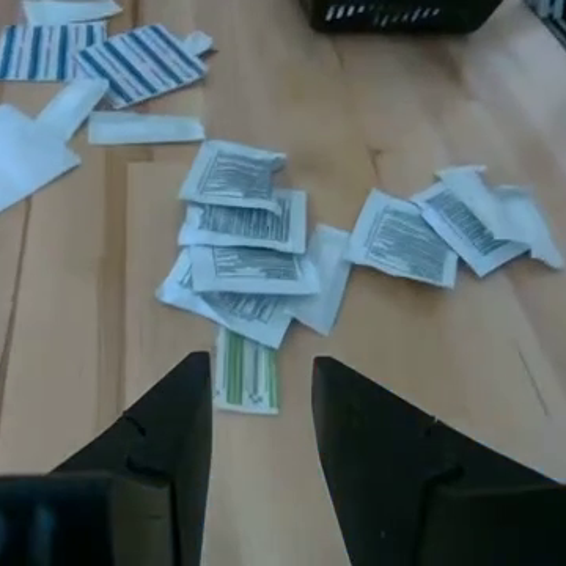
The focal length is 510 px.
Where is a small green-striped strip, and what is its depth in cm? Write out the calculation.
Location: (246, 374)
Edge pixels: (246, 338), (246, 412)
Size in pixels = 412 − 338 = 74 px
Actual size ≈ 3.0 cm
Depth = focal length × actual size / size in pixels = 510 × 3.0 / 74 = 20.7 cm
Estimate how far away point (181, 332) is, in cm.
20.5
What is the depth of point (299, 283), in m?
0.214
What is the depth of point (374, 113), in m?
0.302
